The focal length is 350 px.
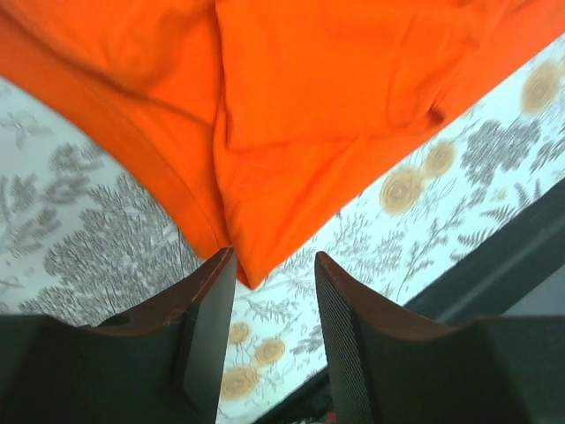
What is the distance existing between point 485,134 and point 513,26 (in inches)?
3.17

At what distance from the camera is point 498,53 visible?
0.781 ft

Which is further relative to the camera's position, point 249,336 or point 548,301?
point 548,301

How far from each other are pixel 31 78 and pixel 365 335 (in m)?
0.194

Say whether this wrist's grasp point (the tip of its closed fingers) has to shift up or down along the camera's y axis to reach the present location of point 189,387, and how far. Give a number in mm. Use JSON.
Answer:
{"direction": "down", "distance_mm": 20}

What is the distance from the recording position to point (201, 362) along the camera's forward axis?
8.8 centimetres

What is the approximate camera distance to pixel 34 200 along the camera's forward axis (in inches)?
7.60

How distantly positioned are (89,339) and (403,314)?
2.56 inches

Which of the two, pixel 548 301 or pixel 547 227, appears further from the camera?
pixel 548 301

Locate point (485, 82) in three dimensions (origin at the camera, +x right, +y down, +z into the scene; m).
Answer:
(0.150, -0.095, 0.244)

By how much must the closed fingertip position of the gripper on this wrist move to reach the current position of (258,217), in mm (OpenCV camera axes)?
(-10, -16, 76)

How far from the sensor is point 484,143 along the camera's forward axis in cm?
28.7

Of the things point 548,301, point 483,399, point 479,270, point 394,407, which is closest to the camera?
point 483,399

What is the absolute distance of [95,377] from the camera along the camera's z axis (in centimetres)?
4.4

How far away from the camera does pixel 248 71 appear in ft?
0.621

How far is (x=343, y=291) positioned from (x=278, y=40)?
0.154 meters

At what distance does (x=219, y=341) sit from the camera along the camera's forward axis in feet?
0.373

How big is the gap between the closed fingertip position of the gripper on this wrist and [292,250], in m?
0.092

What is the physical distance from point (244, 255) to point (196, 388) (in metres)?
0.147

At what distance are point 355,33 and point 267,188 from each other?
4.22 inches

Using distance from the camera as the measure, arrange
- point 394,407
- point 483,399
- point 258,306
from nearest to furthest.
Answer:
point 483,399 < point 394,407 < point 258,306

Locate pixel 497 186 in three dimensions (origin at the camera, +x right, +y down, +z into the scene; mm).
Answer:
(203, -26, 313)

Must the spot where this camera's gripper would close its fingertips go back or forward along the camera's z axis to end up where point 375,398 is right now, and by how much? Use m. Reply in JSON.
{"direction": "back", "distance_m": 0.088}

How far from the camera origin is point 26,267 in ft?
0.675

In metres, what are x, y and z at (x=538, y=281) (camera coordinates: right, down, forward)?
(0.307, 0.077, 0.398)

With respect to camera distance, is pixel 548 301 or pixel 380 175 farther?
pixel 548 301

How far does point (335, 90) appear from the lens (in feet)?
0.692
